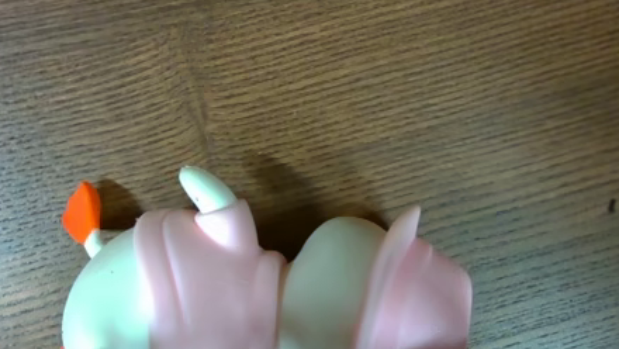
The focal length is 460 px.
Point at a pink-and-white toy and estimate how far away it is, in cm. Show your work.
Pixel: (193, 308)
Edge pixels: (67, 305), (469, 314)
Apparent size = √((469 - 67)² + (314 - 305)²) = 402 px
Physical size ≈ 9.9 cm
Depth = focal length · physical size / apparent size = 460 · 9.9 / 402 = 11.3 cm
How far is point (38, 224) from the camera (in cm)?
14.0
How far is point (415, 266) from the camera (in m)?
0.11
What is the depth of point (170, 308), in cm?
10.6
